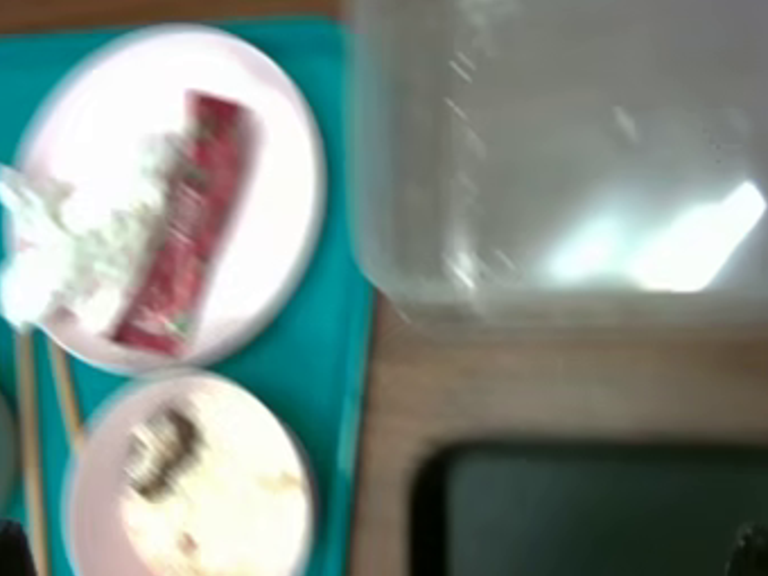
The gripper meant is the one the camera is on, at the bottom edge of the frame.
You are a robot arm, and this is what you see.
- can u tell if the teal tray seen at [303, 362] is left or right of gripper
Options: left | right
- left
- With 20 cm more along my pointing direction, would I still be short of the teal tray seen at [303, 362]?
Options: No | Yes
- Yes
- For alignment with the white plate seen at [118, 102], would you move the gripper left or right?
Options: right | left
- left
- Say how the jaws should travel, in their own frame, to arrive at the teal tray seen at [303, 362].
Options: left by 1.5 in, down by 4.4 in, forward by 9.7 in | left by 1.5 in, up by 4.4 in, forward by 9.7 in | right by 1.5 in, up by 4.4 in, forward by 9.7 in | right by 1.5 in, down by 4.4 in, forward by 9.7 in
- left by 1.5 in, down by 4.4 in, forward by 9.7 in
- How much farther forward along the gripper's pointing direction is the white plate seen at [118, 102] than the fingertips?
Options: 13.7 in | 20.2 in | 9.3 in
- 13.7 in
